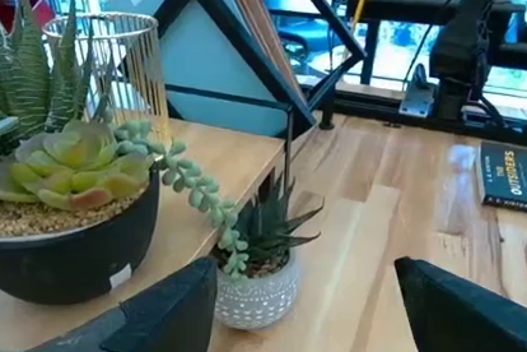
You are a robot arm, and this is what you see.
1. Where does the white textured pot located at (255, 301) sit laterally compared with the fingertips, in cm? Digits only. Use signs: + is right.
-2.9
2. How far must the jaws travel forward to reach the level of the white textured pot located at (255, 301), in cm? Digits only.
21.7
